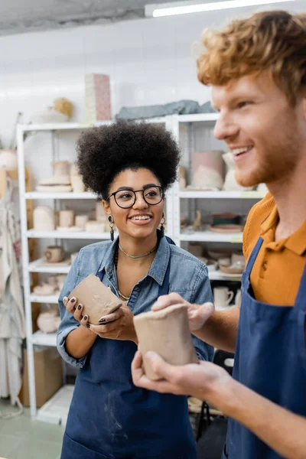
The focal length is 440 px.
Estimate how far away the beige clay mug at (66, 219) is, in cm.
348.0
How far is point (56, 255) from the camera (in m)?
3.533
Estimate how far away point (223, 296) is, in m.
3.121
